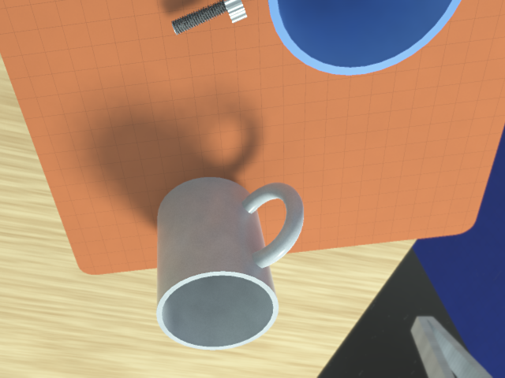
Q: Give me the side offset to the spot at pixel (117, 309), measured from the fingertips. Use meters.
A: left by 0.06m
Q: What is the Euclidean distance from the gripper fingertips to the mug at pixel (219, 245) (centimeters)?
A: around 17cm
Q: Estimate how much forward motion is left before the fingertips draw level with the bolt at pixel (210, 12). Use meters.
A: around 0.18m
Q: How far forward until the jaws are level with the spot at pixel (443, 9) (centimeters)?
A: around 10cm
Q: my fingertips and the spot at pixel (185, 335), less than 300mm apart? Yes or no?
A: yes
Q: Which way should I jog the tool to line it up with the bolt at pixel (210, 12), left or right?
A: right
